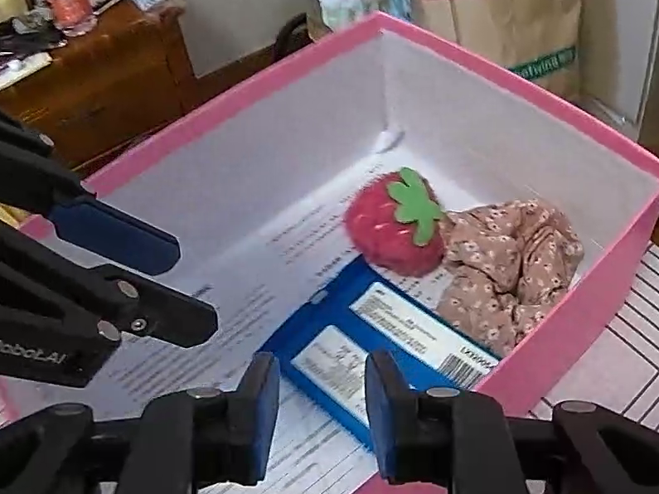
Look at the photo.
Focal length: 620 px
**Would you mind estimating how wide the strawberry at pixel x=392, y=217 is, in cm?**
Around 5.3 cm across.

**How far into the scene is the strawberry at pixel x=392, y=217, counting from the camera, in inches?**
I'd estimate 14.0 in.

